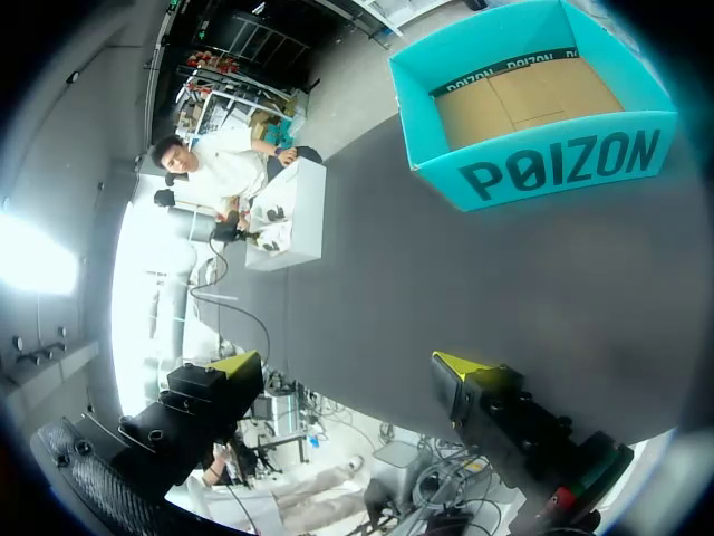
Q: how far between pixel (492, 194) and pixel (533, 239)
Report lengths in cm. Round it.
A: 9 centimeters
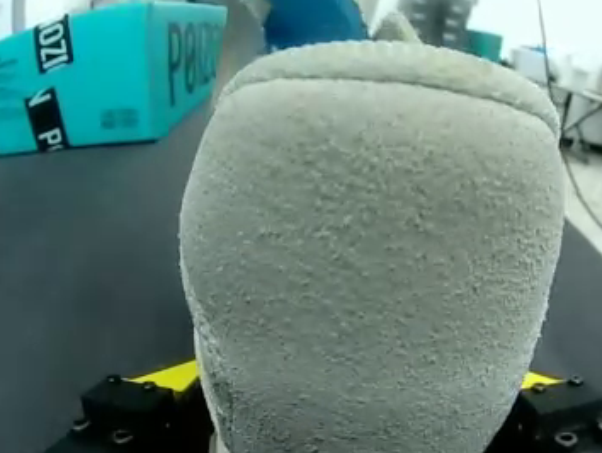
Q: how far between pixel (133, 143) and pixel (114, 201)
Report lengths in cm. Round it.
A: 14 centimeters
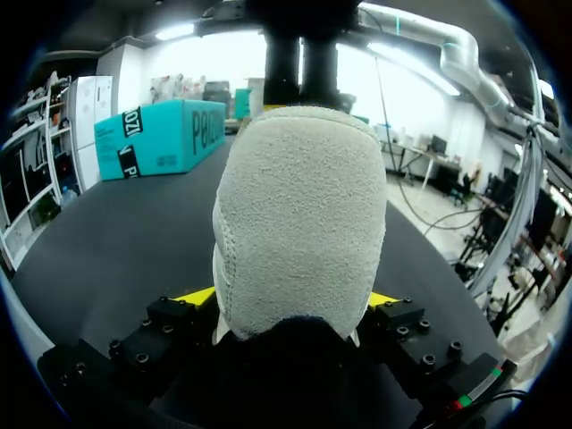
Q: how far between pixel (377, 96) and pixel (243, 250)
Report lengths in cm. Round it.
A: 361 centimeters
